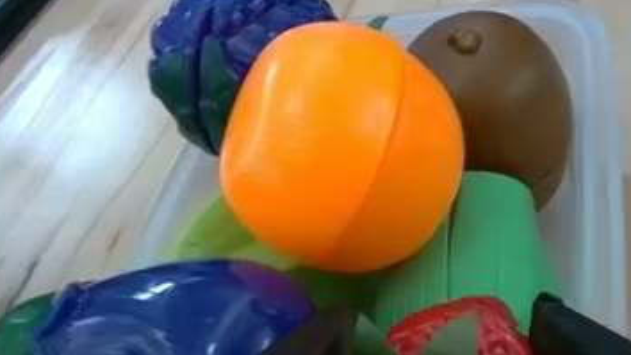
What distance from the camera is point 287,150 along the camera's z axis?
11.3 cm

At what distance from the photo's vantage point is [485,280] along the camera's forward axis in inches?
4.76

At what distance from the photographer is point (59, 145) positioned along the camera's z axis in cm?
31.6

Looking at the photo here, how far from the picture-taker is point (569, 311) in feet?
0.30

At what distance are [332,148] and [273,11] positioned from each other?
63 millimetres

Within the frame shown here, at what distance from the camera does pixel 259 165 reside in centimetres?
11.6

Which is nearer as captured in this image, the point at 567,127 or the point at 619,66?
the point at 567,127

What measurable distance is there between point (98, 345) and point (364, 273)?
5.6 cm

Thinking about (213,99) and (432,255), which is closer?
(432,255)

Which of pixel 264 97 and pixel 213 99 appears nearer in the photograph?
pixel 264 97

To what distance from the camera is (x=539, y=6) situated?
0.822 feet

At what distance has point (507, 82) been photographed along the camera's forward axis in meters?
0.14

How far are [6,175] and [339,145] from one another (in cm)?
26.0

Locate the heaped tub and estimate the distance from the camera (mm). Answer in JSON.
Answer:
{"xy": [590, 166], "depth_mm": 191}

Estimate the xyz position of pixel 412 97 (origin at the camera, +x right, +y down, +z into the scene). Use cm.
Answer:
(2.0, -1.6, 11.5)

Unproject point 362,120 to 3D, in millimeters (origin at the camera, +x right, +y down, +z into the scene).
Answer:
(9, -11, 111)

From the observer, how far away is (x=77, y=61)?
0.37m

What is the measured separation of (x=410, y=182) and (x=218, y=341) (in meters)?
0.05
